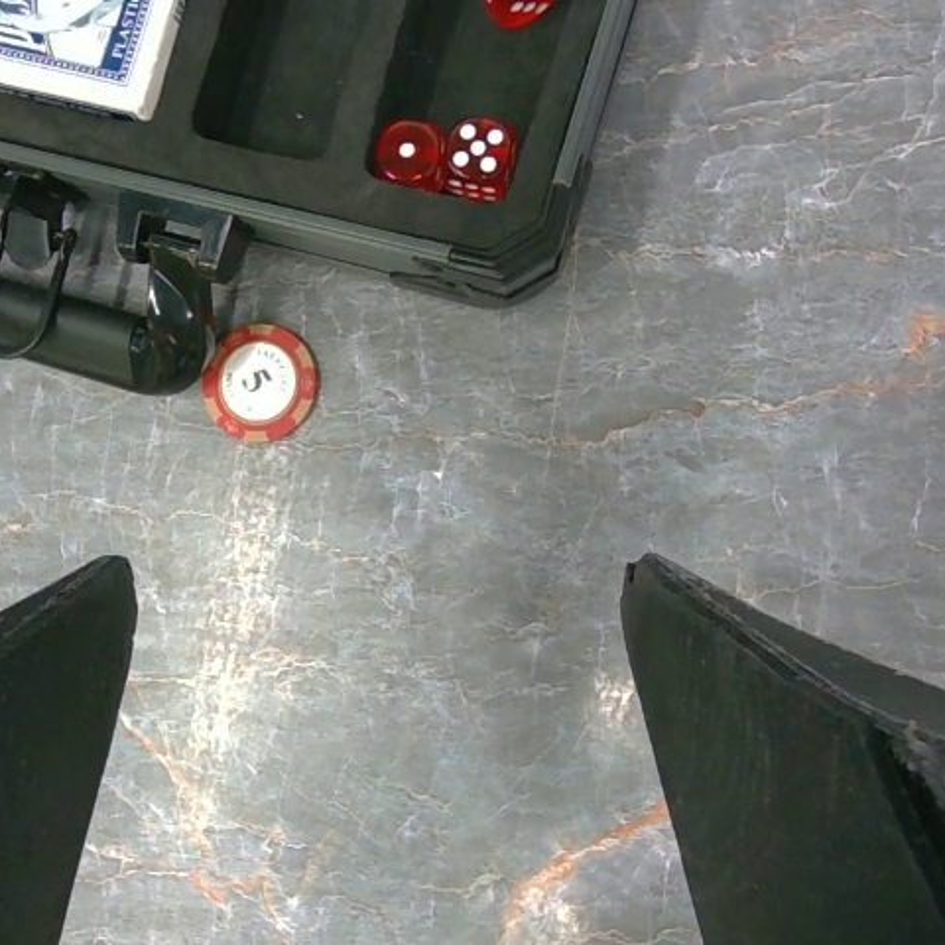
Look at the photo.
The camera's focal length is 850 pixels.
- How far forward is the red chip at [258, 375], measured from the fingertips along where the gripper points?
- 12.4 cm
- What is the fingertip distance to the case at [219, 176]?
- 13.9 cm
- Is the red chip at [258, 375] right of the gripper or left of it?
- left
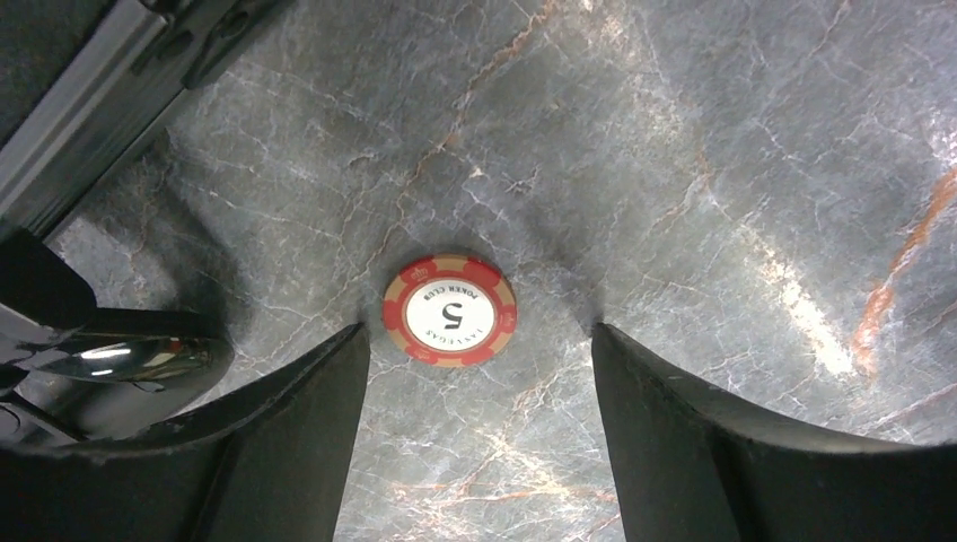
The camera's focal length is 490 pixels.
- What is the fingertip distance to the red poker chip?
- 1.2 cm
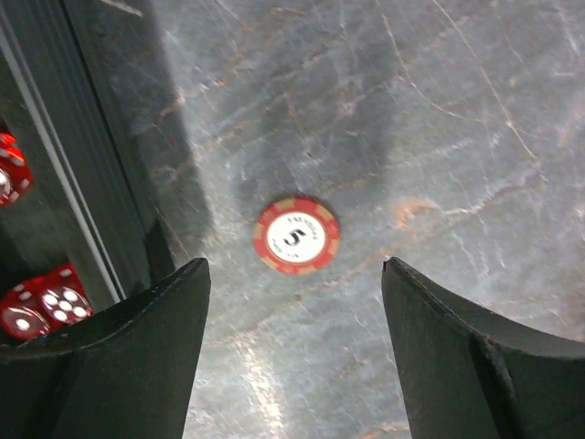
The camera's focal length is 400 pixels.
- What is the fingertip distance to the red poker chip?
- 3.4 cm
